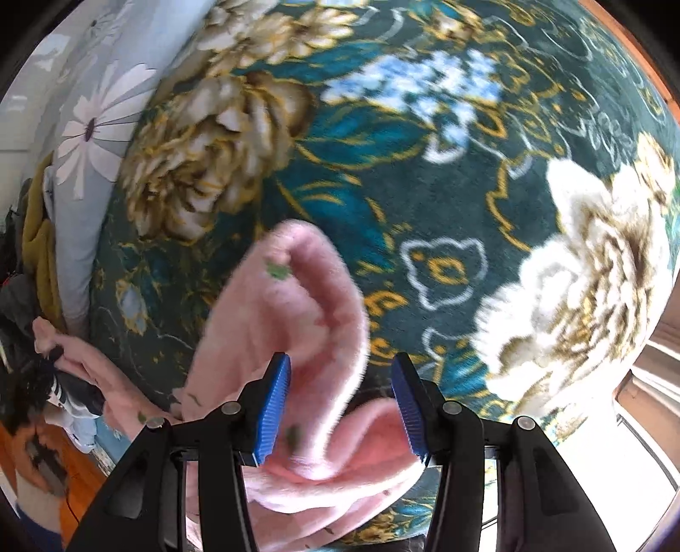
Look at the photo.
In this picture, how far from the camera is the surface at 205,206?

0.191 metres.

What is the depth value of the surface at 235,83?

0.158 metres.

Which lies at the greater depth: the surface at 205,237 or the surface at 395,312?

The surface at 205,237.

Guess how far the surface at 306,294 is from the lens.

0.150 metres.

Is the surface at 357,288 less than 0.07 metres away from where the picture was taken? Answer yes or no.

No.

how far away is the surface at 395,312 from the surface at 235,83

0.227 metres.

